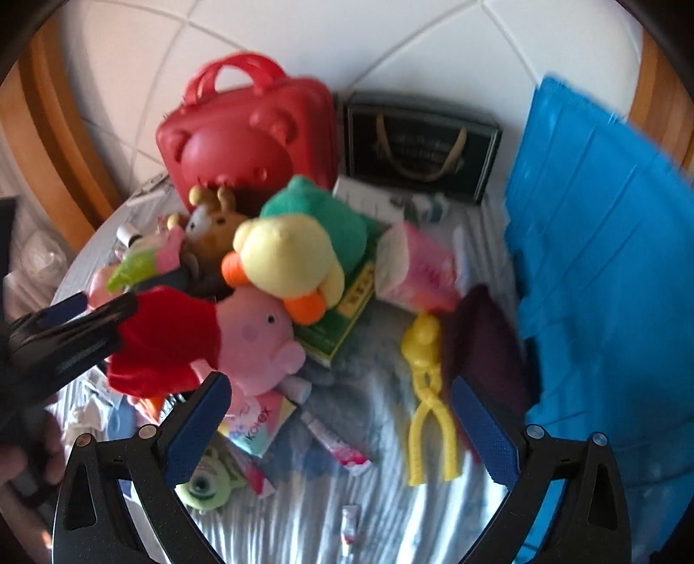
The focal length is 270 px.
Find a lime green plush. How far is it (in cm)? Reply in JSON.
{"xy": [345, 226], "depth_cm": 27.8}
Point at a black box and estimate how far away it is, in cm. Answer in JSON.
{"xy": [401, 142], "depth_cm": 39.6}
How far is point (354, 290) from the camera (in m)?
0.30
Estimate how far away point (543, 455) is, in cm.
5.1
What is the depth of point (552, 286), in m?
0.19
